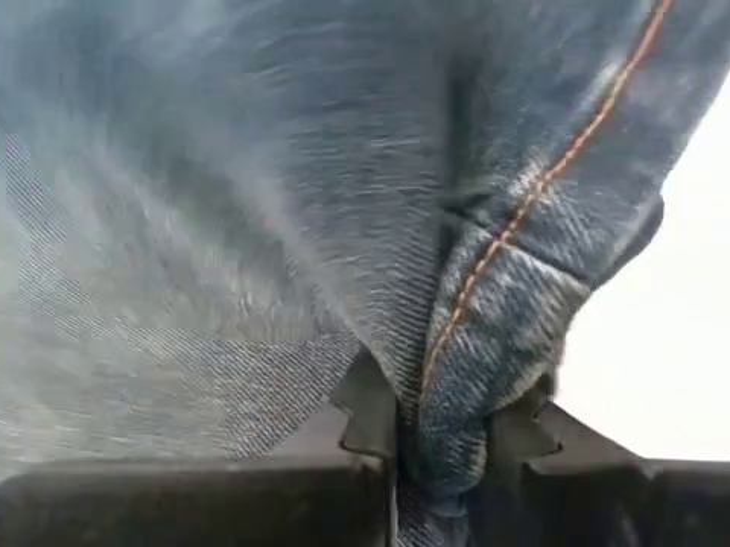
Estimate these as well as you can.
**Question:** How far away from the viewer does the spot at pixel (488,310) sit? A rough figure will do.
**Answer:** about 0.08 m

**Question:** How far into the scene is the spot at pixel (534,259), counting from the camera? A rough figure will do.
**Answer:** about 0.08 m

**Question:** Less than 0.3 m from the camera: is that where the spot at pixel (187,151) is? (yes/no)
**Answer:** yes

